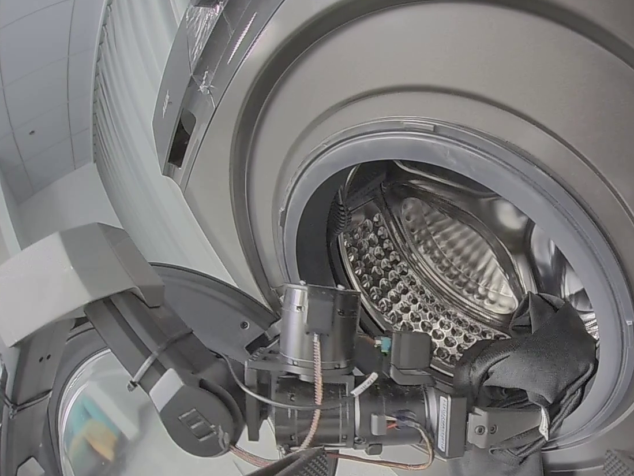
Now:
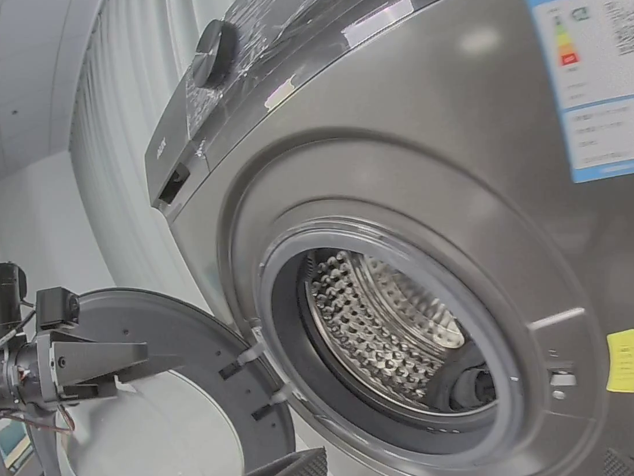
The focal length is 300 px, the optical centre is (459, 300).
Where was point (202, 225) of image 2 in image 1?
[213, 175]
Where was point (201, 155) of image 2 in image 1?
[205, 90]
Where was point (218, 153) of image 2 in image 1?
[224, 78]
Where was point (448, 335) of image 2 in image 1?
[500, 300]
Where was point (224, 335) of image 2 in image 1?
[249, 305]
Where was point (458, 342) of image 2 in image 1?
[512, 307]
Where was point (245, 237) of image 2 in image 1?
[262, 180]
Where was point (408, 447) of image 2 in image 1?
hidden
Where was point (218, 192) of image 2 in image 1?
[228, 129]
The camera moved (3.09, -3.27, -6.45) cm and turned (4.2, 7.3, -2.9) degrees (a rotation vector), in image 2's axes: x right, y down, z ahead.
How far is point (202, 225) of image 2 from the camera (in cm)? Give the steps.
Same point in image 1: (213, 175)
Lens distortion: too large to triangulate
Depth by eye: about 28.5 cm
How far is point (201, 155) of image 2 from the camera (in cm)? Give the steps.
Same point in image 1: (205, 90)
Lens distortion: too large to triangulate
Depth by eye: about 22.4 cm
